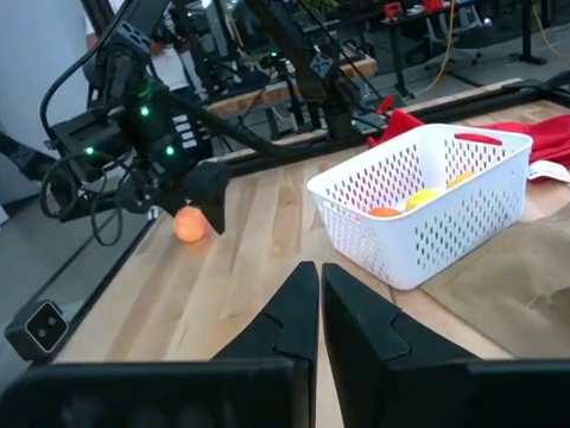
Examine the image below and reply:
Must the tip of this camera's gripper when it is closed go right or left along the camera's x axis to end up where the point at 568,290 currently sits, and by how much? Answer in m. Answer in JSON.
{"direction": "right", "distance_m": 0.191}

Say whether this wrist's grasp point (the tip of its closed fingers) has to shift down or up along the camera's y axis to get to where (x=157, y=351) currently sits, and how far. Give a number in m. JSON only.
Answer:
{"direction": "down", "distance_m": 0.117}

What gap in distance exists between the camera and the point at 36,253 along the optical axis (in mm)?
2798

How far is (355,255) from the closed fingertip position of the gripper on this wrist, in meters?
0.29

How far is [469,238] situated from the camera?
1.168 ft

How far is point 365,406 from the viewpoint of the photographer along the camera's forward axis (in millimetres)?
67

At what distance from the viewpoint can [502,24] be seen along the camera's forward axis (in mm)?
3749

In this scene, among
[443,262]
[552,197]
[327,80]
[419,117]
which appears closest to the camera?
[443,262]

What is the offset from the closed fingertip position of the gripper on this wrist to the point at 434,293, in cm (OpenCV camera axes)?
(12.0, 5.2, 23.0)

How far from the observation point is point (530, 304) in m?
0.29

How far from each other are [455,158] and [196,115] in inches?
19.14

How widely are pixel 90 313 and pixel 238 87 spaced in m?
1.57

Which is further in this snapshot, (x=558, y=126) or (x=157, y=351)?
(x=558, y=126)

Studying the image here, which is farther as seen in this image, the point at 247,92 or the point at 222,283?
the point at 247,92

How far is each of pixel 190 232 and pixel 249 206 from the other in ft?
0.38

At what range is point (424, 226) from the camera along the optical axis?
323 mm

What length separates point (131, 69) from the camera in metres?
0.46

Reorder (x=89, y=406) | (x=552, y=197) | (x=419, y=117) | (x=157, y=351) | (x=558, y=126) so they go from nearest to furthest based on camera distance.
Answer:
(x=89, y=406) → (x=157, y=351) → (x=552, y=197) → (x=558, y=126) → (x=419, y=117)

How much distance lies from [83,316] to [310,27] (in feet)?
1.83

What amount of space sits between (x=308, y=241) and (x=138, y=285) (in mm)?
229

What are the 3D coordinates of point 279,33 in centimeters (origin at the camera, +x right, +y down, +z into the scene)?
(-0.8, -29.5, 63.1)

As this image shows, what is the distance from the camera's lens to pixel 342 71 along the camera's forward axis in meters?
0.70

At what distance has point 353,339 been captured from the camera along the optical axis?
0.234 ft

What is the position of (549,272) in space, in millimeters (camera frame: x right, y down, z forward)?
(207, 46, 296)

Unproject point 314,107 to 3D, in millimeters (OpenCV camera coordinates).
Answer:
(56, -202, 735)

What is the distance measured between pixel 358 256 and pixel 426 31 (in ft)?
12.47

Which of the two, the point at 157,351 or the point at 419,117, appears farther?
the point at 419,117
